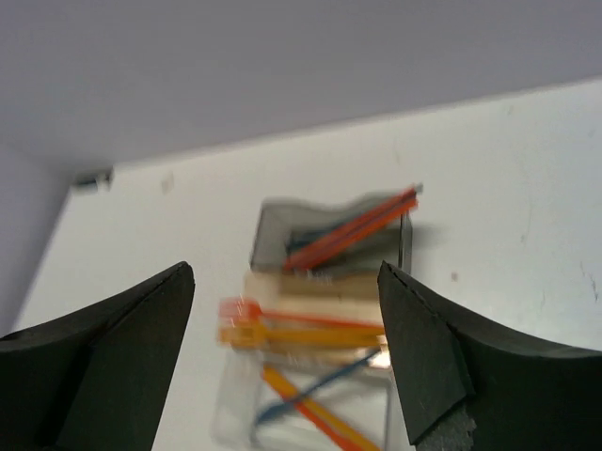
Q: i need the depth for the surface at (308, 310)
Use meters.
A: around 0.409 meters
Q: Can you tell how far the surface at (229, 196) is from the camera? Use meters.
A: around 0.541 meters
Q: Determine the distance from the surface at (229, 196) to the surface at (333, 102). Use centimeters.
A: around 19.8 centimeters
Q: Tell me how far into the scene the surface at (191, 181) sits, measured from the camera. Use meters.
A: around 0.592 meters
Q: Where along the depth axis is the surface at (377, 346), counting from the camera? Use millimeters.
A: around 333 millimeters
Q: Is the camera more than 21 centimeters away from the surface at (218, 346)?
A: yes
